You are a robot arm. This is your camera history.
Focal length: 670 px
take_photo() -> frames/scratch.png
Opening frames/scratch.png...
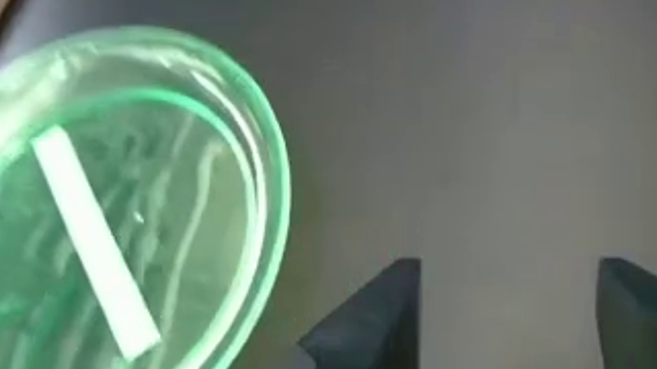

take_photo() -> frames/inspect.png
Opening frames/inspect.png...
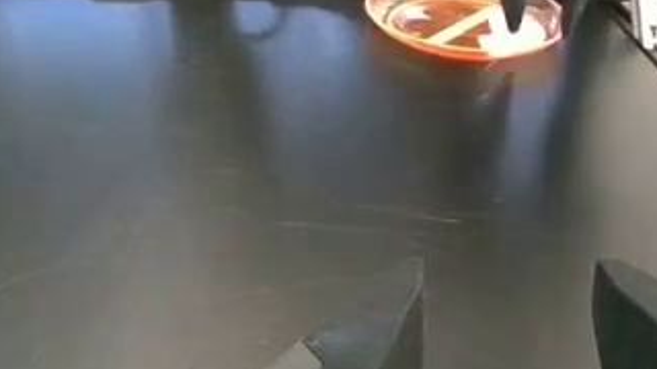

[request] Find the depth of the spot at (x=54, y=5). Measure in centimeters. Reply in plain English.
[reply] 52.6 centimeters or so.
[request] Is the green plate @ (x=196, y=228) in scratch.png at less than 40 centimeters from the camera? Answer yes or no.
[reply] Yes
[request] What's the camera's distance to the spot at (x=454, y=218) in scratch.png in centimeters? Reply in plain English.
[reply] Around 20.0 centimeters.
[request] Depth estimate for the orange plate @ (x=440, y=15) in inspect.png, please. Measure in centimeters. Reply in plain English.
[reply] The camera is 51.3 centimeters from the orange plate @ (x=440, y=15) in inspect.png.
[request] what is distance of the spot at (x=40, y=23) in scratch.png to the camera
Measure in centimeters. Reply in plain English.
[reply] It's about 30.4 centimeters away.
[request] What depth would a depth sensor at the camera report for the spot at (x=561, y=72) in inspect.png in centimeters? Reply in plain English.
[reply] 45.1 centimeters from the camera.
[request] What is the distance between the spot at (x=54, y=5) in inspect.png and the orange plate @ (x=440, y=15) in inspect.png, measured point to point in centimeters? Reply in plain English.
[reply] I'd say 28.6 centimeters.
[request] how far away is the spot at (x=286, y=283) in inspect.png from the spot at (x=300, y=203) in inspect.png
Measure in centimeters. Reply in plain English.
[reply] My estimate is 5.5 centimeters.
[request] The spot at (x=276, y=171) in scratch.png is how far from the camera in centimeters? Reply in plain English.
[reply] Maybe 22.8 centimeters.
